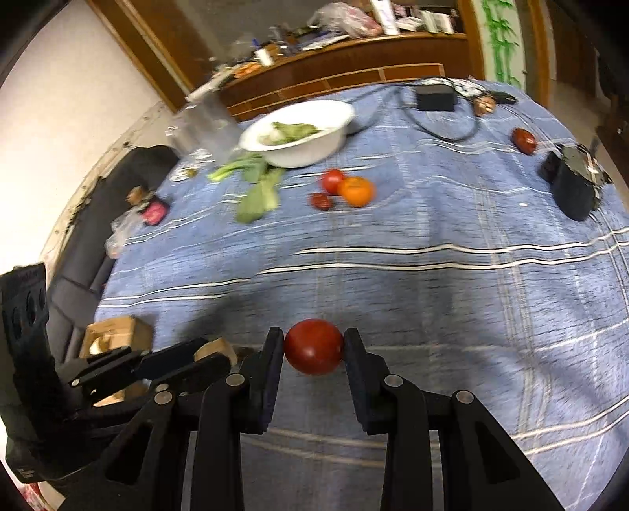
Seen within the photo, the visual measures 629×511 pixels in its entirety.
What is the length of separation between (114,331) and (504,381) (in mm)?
490

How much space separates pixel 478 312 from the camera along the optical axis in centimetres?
14.3

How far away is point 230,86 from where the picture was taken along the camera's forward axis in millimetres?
768

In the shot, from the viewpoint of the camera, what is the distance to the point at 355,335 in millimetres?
113

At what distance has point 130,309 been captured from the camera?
315mm

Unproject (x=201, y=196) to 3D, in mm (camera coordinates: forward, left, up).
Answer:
(389, 199, 134)

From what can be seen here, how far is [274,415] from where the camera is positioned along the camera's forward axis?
163mm

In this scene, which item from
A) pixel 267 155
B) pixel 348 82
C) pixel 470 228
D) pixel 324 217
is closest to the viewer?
pixel 470 228

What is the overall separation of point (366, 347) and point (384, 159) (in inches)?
8.30

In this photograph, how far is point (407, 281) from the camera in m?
0.177

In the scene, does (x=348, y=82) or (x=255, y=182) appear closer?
(x=255, y=182)

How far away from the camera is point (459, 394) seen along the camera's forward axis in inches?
2.62

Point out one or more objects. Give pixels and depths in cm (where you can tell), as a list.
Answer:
- date (322, 201): 24.2 cm
- red tomato (313, 346): 11.1 cm
- black container (576, 185)
- glass pitcher (205, 126)

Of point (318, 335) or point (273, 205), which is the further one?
point (273, 205)

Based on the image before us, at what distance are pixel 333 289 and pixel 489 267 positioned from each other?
13.2 cm

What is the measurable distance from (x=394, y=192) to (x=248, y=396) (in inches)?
8.22

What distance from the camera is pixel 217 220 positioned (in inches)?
12.34

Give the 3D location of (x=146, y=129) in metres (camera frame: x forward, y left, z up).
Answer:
(1.065, 1.048, 0.902)
